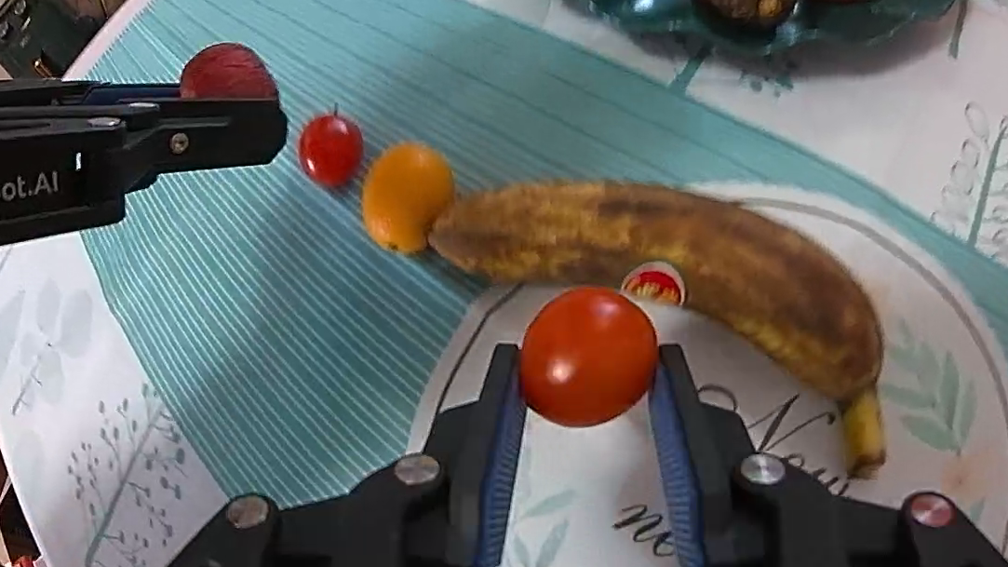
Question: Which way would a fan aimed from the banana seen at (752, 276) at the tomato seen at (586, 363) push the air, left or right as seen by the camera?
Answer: Left.

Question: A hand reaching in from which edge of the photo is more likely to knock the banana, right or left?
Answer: Right.

